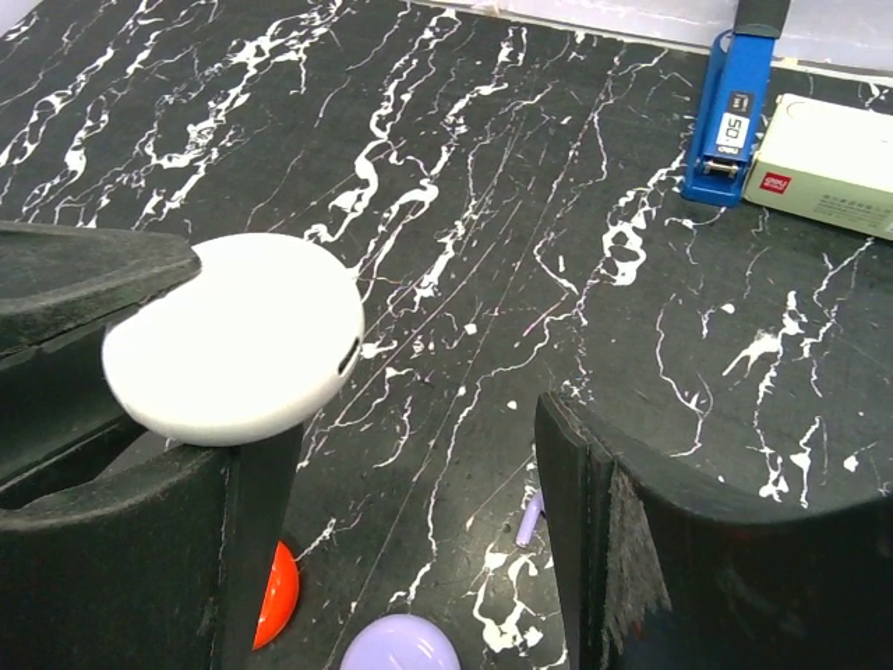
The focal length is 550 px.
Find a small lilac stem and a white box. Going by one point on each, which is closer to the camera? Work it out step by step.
Small lilac stem: at (528, 519), depth: about 24.6 cm
White box: at (837, 168), depth: about 27.7 cm
Depths: 24.6 < 27.7
Answer: small lilac stem
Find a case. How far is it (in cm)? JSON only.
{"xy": [235, 339], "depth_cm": 9.9}
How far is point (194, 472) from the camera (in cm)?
8.7
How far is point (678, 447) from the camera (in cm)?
25.9
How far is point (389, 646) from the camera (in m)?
0.216
